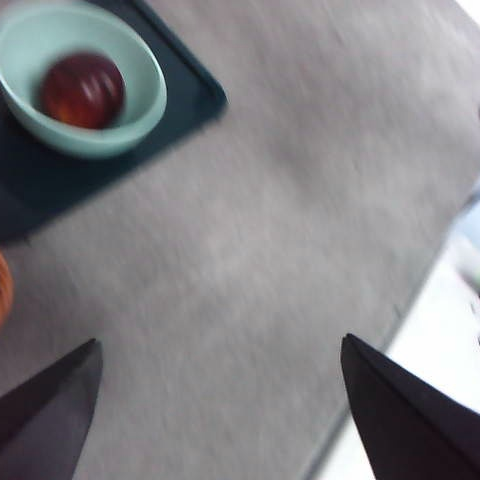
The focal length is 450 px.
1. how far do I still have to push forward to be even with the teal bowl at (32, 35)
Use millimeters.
roughly 277 mm
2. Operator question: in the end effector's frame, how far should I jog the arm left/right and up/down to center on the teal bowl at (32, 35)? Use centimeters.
14.7 cm left, 9.6 cm up
